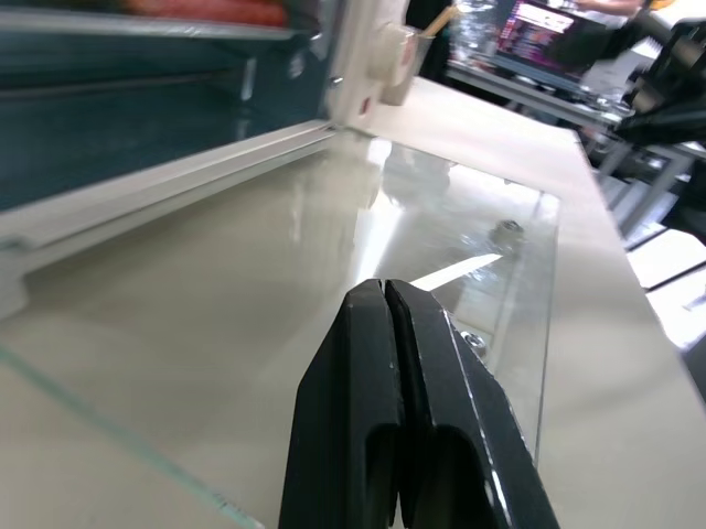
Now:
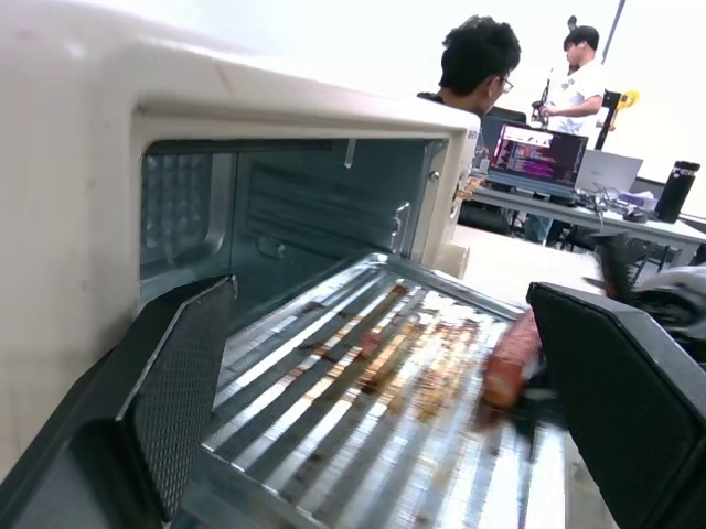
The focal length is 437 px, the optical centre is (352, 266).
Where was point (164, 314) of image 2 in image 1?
on the gripper
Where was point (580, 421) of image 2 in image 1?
on the gripper
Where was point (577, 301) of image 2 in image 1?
on the gripper
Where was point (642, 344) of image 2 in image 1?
on the gripper
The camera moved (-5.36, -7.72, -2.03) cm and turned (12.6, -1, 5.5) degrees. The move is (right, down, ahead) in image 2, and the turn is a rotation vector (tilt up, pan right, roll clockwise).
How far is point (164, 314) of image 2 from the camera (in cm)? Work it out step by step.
In image 1: it moves with the camera, so can't triangulate
Estimated depth ≈ 7.8 cm
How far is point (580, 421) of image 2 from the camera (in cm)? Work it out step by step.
In image 1: it moves with the camera, so can't triangulate
Estimated depth ≈ 8.1 cm
